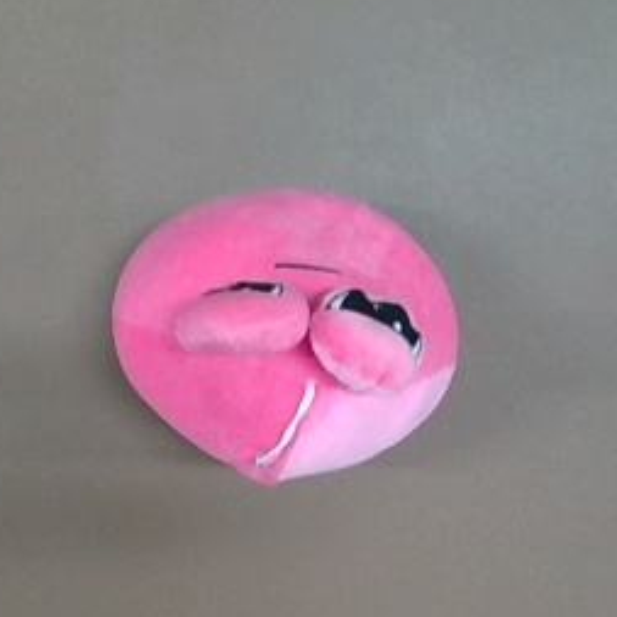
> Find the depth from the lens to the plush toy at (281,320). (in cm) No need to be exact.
42 centimetres
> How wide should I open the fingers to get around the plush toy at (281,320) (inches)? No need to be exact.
7 inches
